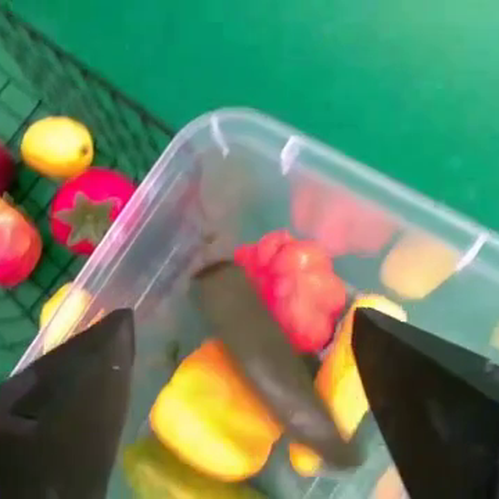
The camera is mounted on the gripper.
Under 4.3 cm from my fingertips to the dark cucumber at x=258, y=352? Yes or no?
No.

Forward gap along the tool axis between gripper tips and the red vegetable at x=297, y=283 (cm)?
Around 11.0 cm.

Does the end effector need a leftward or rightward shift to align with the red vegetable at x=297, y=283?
Right.

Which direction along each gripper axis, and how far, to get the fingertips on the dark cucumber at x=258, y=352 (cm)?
Right 1.2 cm, down 6.1 cm, forward 8.2 cm.

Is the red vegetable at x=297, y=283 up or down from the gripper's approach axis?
Down.

